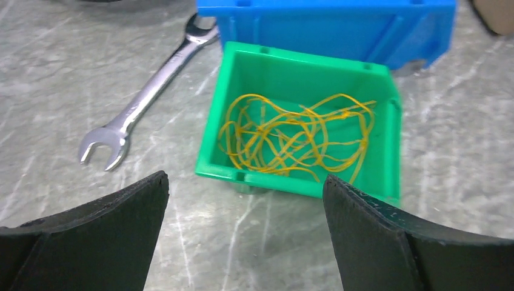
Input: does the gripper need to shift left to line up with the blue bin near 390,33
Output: No
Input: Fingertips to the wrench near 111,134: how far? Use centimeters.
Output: 19.8 centimeters
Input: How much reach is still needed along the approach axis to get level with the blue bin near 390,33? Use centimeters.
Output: 14.1 centimeters
